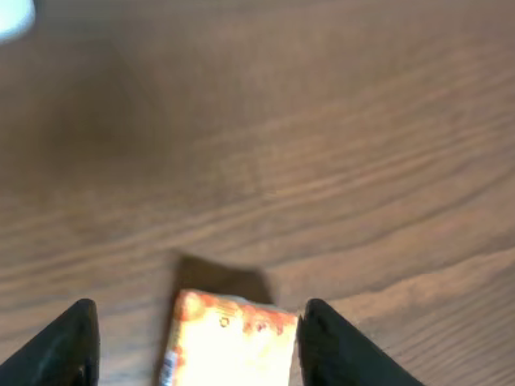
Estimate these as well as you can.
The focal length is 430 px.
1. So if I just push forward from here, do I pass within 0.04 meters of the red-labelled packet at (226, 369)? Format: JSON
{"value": false}
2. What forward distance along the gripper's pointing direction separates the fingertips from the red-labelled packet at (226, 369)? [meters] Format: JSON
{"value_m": 0.053}
